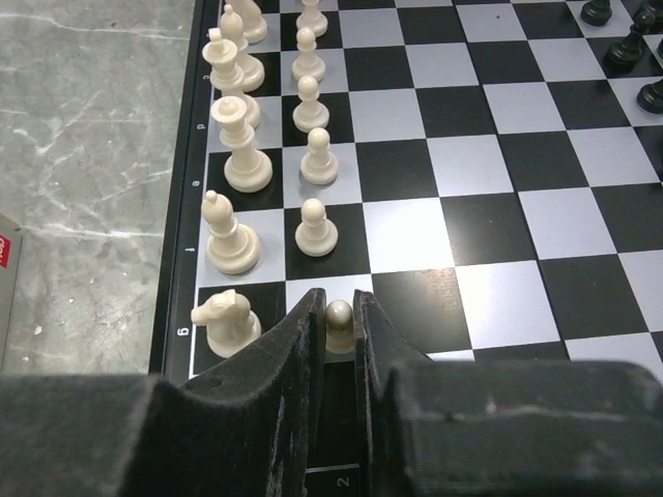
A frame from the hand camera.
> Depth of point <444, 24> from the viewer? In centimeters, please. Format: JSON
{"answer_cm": 23.4}
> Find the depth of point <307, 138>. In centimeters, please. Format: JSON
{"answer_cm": 19.8}
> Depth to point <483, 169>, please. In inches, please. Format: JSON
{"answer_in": 7.4}
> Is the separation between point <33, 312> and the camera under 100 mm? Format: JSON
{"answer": false}
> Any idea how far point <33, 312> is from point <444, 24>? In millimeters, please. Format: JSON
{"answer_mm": 234}
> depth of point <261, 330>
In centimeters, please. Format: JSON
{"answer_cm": 15.7}
